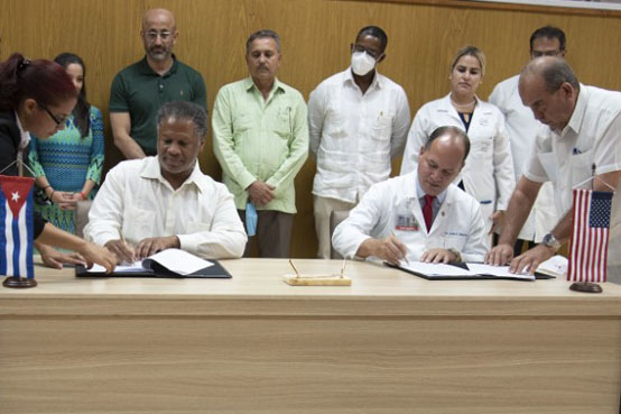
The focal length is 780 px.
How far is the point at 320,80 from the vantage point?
5021mm

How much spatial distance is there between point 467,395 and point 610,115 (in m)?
1.20

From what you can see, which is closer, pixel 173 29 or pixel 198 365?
pixel 198 365

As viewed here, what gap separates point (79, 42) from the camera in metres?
4.70

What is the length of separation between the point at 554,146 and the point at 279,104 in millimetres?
1801

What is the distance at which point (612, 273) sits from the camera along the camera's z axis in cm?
321

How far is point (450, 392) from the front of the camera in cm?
244

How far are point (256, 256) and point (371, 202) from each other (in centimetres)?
165

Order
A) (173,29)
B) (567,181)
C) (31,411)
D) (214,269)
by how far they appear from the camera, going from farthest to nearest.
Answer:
(173,29) > (567,181) > (214,269) > (31,411)

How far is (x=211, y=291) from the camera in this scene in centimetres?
228

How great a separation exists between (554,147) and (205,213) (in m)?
1.41

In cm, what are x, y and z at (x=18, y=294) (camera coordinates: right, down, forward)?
(-79, 24, 211)

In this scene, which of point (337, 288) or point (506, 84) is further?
point (506, 84)

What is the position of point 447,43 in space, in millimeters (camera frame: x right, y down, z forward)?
(900, -1072, 5138)

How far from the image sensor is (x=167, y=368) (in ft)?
7.35

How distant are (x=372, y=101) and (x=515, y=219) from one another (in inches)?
58.5

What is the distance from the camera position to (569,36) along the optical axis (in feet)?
17.2

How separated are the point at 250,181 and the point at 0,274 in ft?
7.13

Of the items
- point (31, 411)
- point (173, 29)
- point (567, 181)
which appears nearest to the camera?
point (31, 411)

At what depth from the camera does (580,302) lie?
253cm

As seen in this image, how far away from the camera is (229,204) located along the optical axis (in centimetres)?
310

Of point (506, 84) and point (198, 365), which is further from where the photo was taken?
point (506, 84)

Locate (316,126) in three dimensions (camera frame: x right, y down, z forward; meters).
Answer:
(0.04, -0.48, 4.68)
